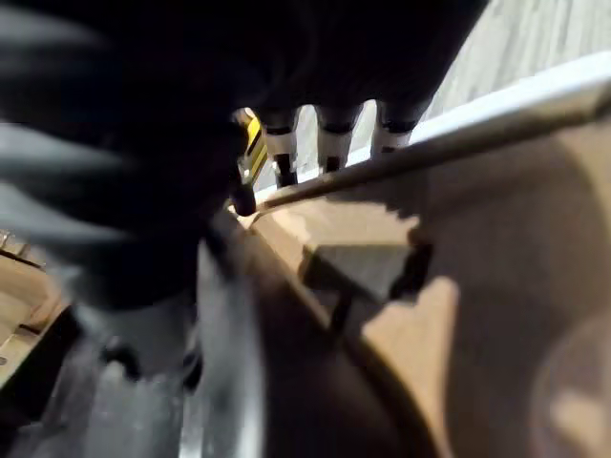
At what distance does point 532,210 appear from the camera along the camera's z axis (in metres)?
0.093

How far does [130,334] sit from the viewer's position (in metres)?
0.101

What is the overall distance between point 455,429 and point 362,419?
0.025 meters

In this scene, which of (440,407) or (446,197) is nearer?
(440,407)

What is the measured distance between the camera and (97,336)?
0.101 metres

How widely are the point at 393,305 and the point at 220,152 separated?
0.077 m

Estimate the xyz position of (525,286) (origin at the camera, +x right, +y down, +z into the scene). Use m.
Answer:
(0.066, 0.012, 0.084)

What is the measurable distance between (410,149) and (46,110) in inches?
4.51

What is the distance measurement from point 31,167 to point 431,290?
0.359ft

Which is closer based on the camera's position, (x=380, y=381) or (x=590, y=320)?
(x=590, y=320)

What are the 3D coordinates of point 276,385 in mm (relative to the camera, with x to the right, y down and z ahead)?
(-3, 33, 70)

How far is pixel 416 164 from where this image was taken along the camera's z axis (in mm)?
121

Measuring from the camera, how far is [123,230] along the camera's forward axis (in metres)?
0.066

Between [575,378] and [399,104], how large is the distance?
0.272 feet

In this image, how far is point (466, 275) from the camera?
9.7 cm

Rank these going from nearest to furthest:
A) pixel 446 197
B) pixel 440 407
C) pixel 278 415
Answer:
pixel 278 415, pixel 440 407, pixel 446 197

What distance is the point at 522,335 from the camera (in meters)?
0.080

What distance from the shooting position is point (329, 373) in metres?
0.087

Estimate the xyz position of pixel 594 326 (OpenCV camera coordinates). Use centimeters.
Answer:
(7.5, 2.1, 7.3)

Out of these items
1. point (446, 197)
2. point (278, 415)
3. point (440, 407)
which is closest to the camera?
point (278, 415)

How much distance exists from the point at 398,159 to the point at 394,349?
75 mm

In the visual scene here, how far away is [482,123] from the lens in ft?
0.352
